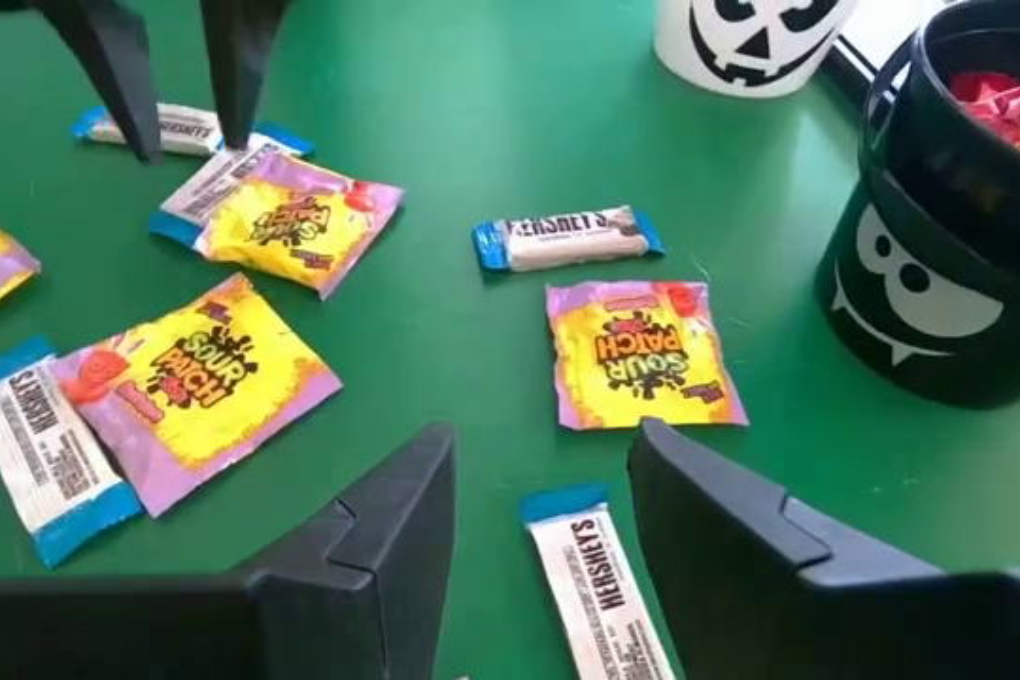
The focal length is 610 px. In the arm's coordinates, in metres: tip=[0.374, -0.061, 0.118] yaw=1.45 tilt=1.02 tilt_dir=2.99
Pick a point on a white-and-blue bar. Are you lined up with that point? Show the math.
White-and-blue bar: pixel (588, 586)
Going straight down, the gripper lands at: (505, 618)
Offset right in the picture ~ 0.028 m
Offset up in the picture ~ 0.008 m
Picture right, in the arm's axes = (cos(yaw), sin(yaw)) = (cos(1.45), sin(1.45)) = (0.121, 0.993)
Picture up, in the arm's axes = (-sin(yaw), cos(yaw)) = (-0.993, 0.121)
Move = offset right * picture right + offset up * picture up = 0.028 * (0.121, 0.993) + 0.008 * (-0.993, 0.121) = (-0.005, 0.029) m
Goal = tip + move = (0.374, -0.061) + (-0.005, 0.029) = (0.369, -0.032) m
Distance to move = sqrt((-0.005)**2 + 0.029**2) = 0.029 m
Lined up (within 0.02 m)? 0.029 >= 0.02, so no
